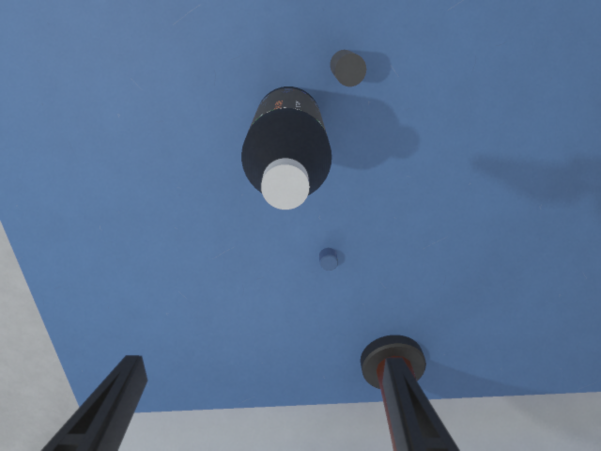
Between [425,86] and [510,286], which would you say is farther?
[510,286]

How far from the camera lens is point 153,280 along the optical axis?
1.691 feet

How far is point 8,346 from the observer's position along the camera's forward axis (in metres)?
1.449

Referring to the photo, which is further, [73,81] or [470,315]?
[470,315]

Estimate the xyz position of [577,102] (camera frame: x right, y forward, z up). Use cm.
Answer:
(29.1, 42.4, 12.9)

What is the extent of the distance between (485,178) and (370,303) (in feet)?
0.692

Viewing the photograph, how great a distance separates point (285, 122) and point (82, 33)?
0.819 feet

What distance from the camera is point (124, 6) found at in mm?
378

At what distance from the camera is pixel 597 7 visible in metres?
0.384

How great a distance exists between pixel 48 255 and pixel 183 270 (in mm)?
164

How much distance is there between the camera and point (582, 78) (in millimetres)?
413

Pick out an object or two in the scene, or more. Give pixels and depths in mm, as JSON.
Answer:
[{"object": "cylinder", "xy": [347, 68], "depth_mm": 353}, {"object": "bottle", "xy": [286, 145], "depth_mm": 272}]

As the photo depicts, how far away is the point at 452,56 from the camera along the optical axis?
402mm

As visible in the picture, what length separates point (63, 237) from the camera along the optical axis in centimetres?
48.5

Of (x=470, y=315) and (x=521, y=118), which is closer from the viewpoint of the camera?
(x=521, y=118)

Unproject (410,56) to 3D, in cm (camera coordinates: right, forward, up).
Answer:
(11.0, 40.1, 16.7)

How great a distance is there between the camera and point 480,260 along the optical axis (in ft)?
1.672

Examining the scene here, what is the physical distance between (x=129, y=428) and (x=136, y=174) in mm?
477
